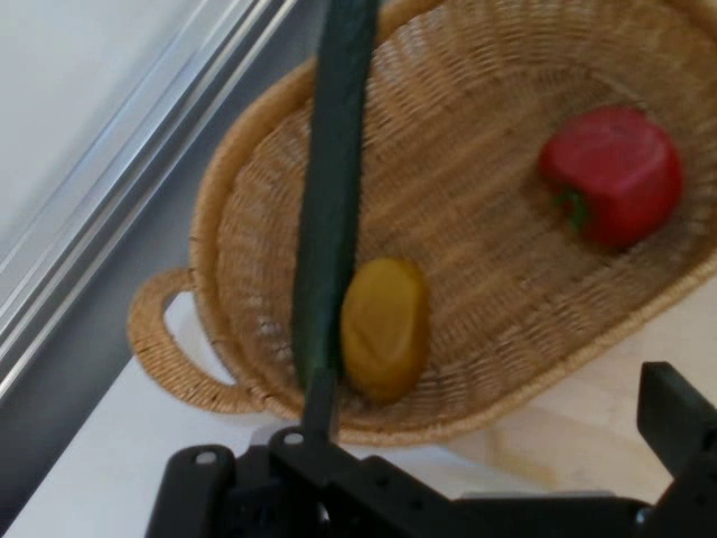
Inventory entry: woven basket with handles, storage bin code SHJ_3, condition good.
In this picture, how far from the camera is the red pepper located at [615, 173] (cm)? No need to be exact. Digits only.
38
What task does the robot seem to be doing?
Picking or placing produce in a basket
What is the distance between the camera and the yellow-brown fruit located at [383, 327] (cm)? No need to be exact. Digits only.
40
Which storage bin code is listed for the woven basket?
SHJ_3
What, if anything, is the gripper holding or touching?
It's not clear; one finger overlaps the cucumber's end
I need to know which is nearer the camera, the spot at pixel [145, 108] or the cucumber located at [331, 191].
cucumber located at [331, 191]
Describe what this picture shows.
A dark gripper is in front of a woven basket that holds a long green cucumber, a red pepper and a yellow-brown rounded item.
